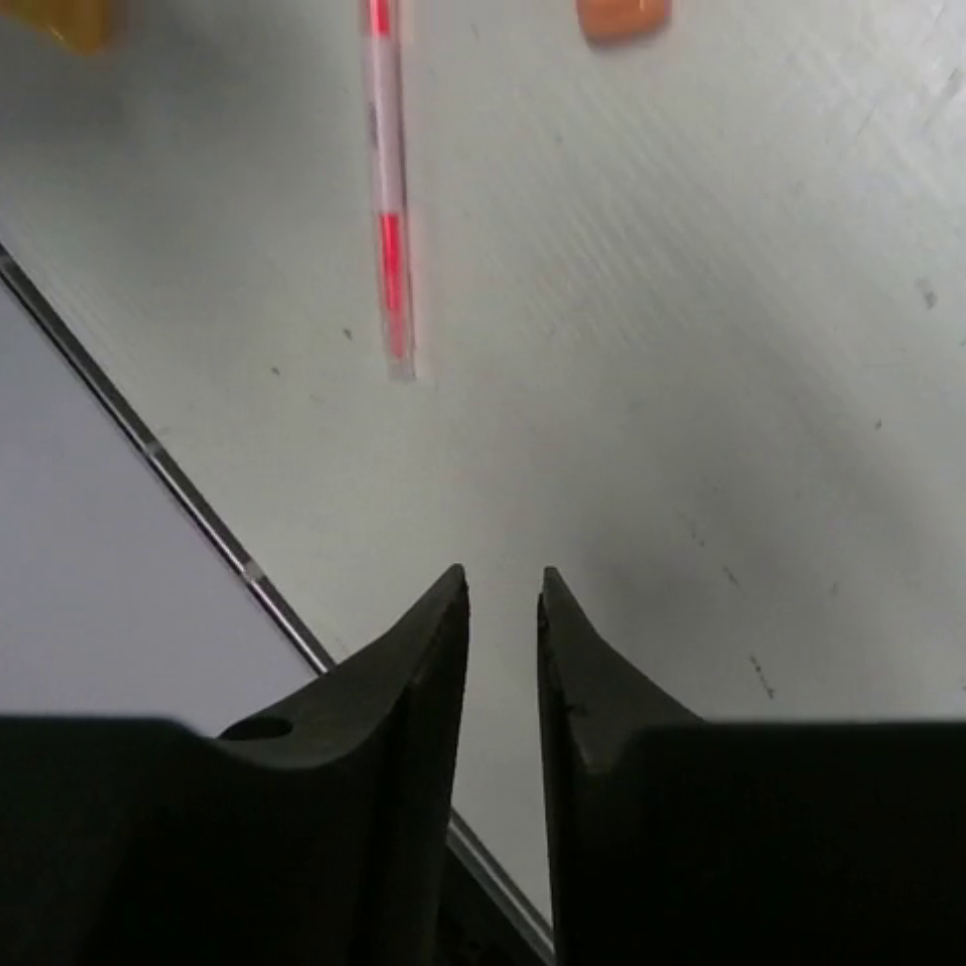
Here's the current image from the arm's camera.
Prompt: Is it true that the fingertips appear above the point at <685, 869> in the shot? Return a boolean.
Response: true

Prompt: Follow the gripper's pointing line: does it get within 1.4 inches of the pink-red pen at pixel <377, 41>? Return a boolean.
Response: false

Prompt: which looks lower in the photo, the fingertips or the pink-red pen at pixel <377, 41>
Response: the fingertips

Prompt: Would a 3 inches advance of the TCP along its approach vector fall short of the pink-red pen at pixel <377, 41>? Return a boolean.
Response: true

